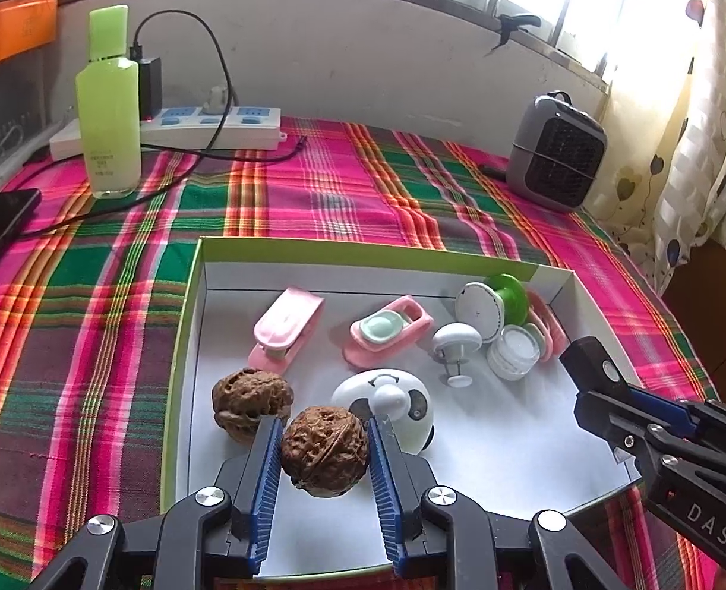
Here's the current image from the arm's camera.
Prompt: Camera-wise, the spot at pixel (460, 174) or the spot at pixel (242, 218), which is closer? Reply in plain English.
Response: I'd say the spot at pixel (242, 218).

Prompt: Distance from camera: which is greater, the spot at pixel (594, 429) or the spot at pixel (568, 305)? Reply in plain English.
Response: The spot at pixel (568, 305) is deeper.

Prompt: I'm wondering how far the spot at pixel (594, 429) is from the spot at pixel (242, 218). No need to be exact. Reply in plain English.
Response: 25cm or so.

